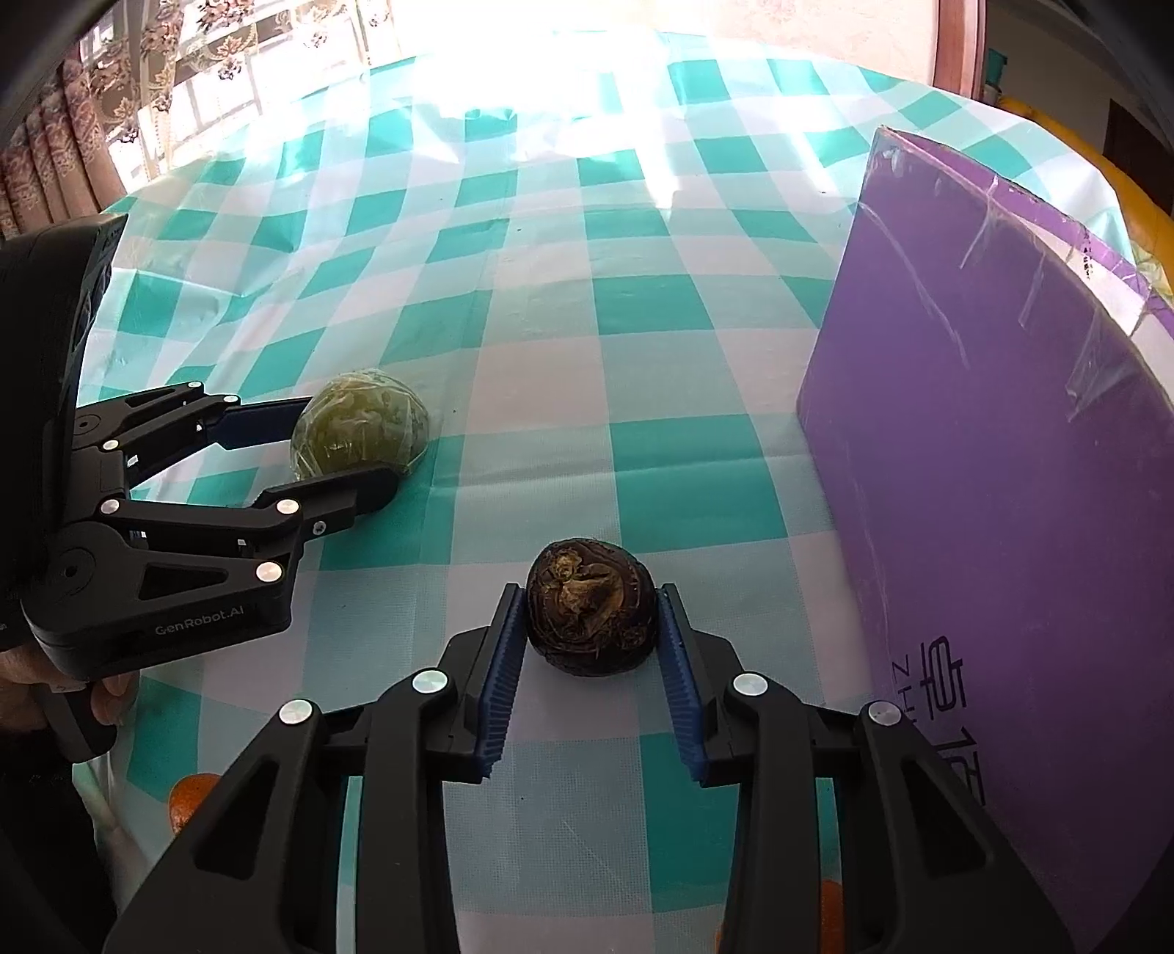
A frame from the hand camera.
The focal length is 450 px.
Query: After turning this image a quarter turn counterclockwise, is the dark brown wrinkled fruit @ column 591, row 606 below or above the green fruit @ column 360, row 434?
Result: Above
Query: If you crop this photo from the bottom edge upward, is the dark brown wrinkled fruit @ column 591, row 606 the last of the two to be cut away, compared with the green fruit @ column 360, row 434?
Result: No
Query: An arrow in the image starts at the green fruit @ column 360, row 434 and ends at the dark brown wrinkled fruit @ column 591, row 606. Ignoring vertical movement, which way does it point, left or right?
Result: Right
